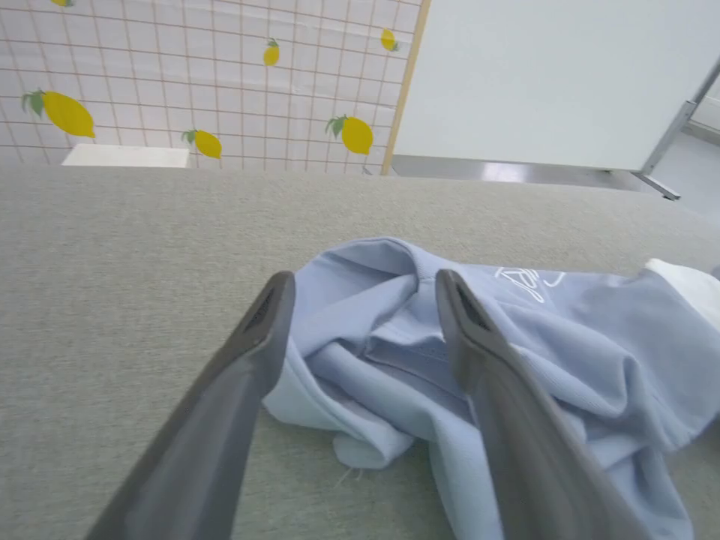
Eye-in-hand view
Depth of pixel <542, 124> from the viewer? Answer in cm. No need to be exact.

About 122 cm from the camera.

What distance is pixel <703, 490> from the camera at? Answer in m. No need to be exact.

It's about 0.19 m away.

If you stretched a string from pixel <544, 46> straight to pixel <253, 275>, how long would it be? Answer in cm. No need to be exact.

Looks like 120 cm.

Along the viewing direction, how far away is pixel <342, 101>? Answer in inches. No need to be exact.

32 in or so.

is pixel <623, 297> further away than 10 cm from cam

Yes

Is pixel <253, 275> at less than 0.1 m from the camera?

No

